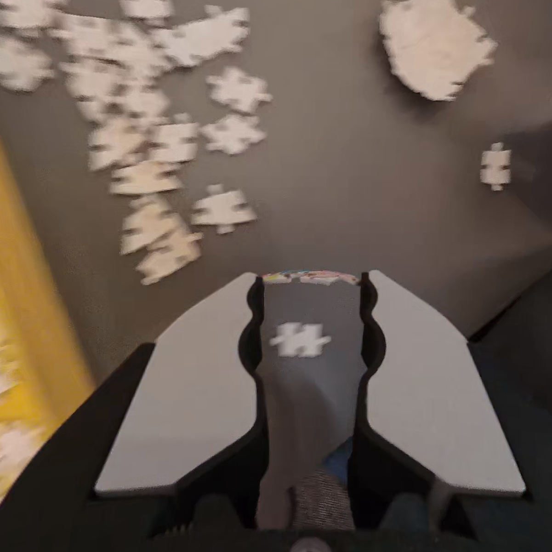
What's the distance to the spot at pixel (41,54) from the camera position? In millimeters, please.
About 276 millimeters.

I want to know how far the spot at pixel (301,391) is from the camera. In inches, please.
About 11 inches.

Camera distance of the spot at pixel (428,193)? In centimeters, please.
About 31 centimeters.

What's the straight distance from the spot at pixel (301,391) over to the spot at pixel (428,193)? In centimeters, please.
About 20 centimeters.

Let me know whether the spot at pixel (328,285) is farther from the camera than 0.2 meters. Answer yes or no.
Yes.

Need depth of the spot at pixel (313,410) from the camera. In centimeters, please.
About 29 centimeters.

